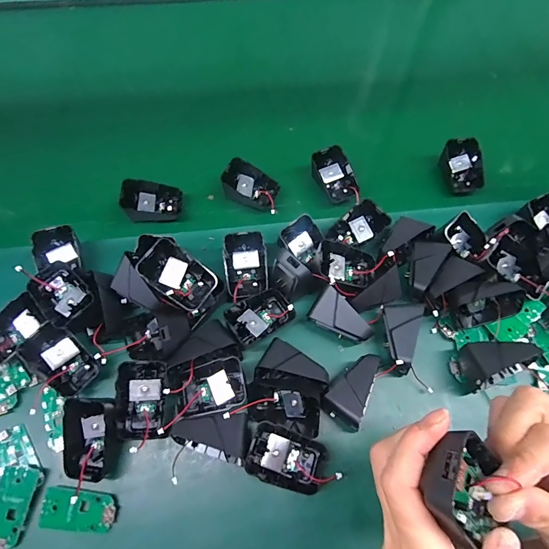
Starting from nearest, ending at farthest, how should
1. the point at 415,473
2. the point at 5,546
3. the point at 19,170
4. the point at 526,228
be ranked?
the point at 415,473 < the point at 5,546 < the point at 526,228 < the point at 19,170

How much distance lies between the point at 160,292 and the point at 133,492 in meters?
0.18

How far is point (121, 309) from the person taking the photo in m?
0.35

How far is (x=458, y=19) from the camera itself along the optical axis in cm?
68.2

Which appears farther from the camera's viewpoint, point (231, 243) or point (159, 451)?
point (231, 243)

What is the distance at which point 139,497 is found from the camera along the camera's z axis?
1.030ft

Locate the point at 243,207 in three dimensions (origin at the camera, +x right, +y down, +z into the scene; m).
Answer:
(-0.040, -0.087, 0.460)

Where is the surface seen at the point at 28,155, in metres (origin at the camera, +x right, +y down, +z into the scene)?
(-0.364, -0.176, 0.526)

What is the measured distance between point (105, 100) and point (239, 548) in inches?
25.15

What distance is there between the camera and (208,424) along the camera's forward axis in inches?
11.93

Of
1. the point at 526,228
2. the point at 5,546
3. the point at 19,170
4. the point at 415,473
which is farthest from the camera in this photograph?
the point at 19,170

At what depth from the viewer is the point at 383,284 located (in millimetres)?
360

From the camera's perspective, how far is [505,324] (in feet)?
1.22

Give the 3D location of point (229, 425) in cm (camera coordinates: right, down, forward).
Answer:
(-3.9, 13.1, 30.4)

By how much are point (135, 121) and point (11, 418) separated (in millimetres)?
491

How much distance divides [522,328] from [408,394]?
141 mm

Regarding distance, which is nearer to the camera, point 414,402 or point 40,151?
point 414,402

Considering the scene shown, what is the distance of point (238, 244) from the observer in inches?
15.19

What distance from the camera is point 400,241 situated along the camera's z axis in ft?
1.34

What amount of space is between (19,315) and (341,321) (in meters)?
0.32

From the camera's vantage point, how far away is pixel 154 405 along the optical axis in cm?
33.3

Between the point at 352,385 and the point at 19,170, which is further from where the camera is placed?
the point at 19,170

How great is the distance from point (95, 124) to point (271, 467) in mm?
574
